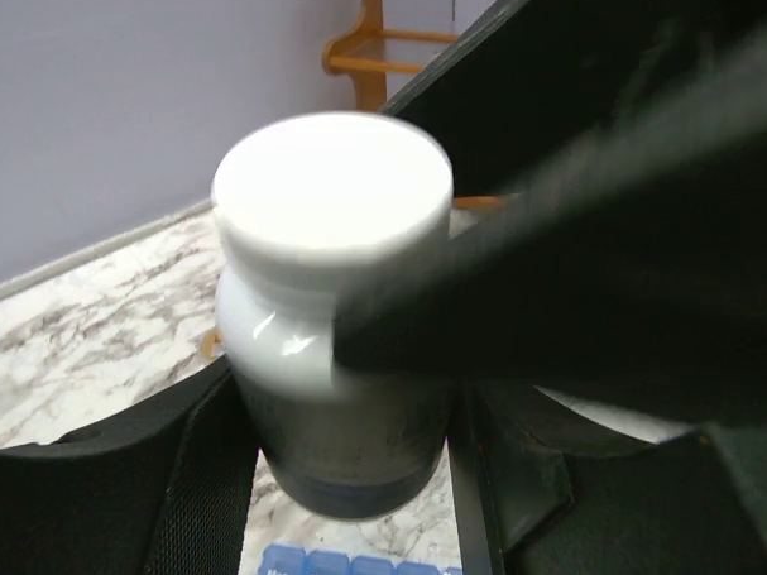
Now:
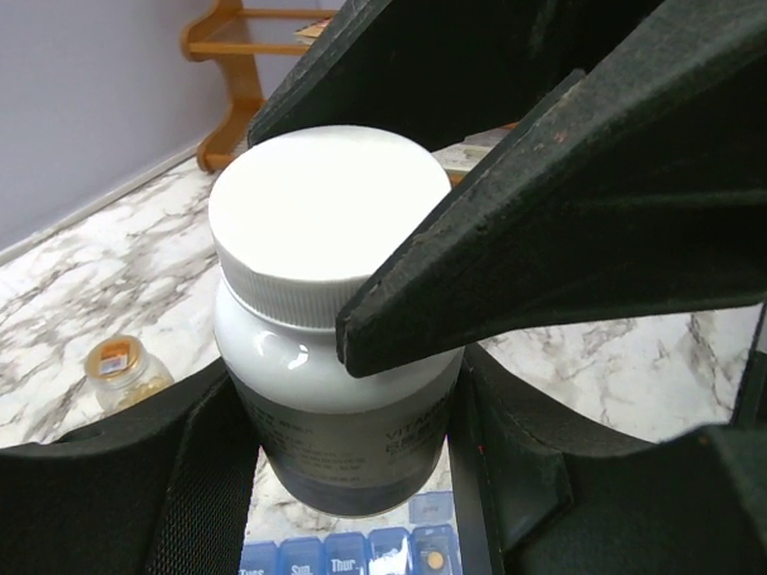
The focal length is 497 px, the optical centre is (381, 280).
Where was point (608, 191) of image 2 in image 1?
moved
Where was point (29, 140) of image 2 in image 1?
[177, 133]
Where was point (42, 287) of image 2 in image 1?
[166, 266]
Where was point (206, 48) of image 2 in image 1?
[345, 63]
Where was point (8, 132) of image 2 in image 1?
[161, 123]
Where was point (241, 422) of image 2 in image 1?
on the gripper
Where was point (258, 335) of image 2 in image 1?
moved
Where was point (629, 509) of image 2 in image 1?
on the gripper
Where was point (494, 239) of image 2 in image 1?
moved
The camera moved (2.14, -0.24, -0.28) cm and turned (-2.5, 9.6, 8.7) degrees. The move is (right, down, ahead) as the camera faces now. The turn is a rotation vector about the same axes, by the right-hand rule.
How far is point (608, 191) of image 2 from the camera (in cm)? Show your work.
Same point in image 1: it moved, so can't triangulate
Depth ≈ 6.1 cm
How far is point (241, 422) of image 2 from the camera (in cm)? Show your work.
Same point in image 1: it moves with the camera, so can't triangulate
Depth ≈ 11.2 cm
